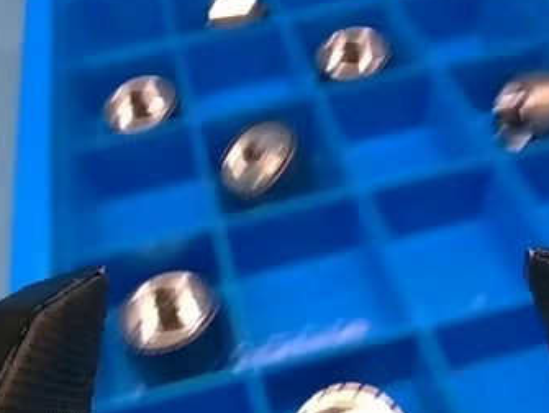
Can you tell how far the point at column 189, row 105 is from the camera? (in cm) Roughly 28.9 cm from the viewpoint.
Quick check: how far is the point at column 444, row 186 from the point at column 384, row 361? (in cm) Approximately 7.3 cm.
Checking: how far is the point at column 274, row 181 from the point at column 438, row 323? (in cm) Roughly 8.5 cm.
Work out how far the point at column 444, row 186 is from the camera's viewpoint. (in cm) Looks like 24.2 cm.
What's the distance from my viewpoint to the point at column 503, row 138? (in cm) Around 25.9 cm.
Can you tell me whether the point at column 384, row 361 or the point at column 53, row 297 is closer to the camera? The point at column 53, row 297, I think.
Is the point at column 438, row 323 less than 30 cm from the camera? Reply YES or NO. YES
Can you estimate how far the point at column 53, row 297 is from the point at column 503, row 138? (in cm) They're about 21.6 cm apart.
